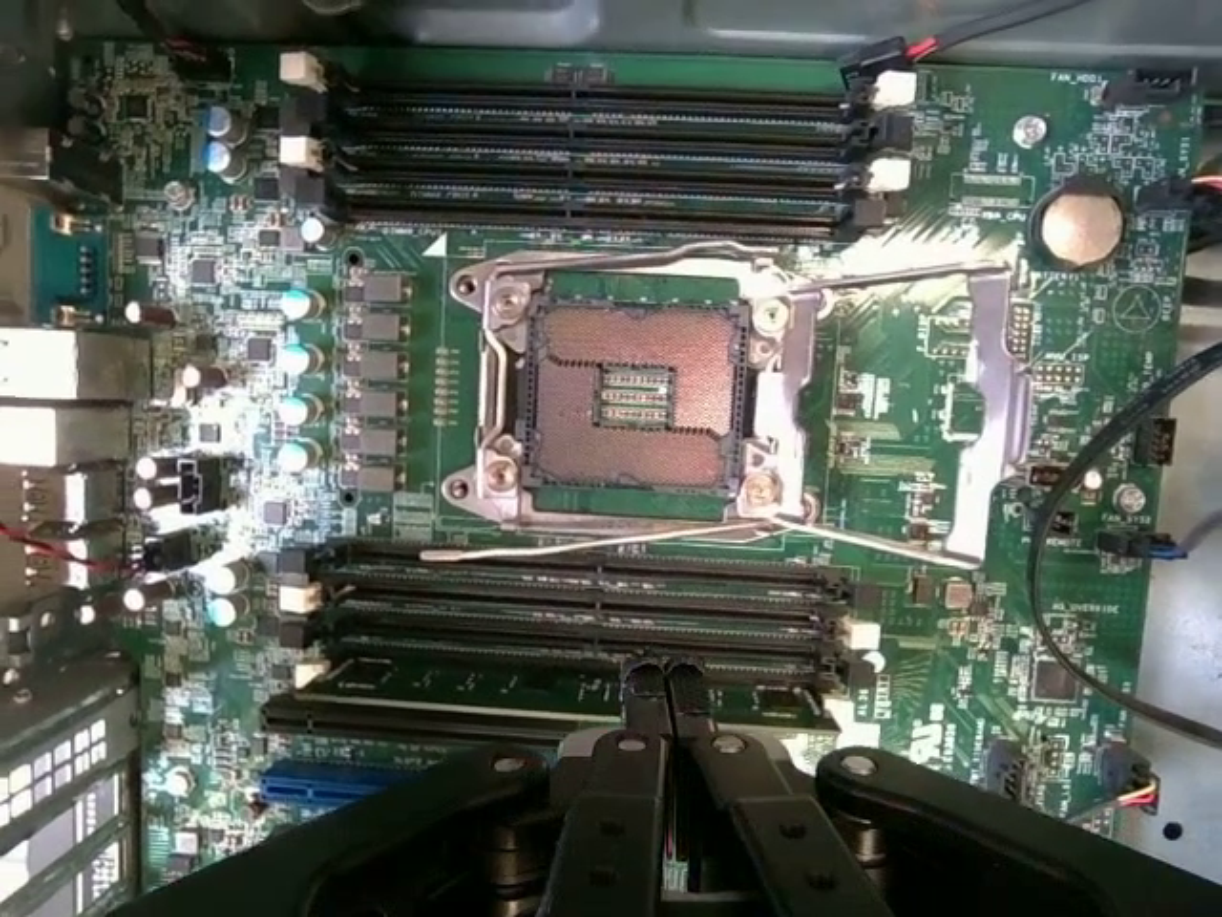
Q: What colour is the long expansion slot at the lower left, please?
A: Blue
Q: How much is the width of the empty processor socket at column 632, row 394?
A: 5.7 centimeters.
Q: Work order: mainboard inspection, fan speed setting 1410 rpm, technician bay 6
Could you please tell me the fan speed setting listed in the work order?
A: The listed fan speed setting is 1410 rpm.
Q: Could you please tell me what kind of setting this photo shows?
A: Inside an open computer case
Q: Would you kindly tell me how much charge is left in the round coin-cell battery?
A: I'm sorry, but I can't tell the battery's remaining charge from a photo.
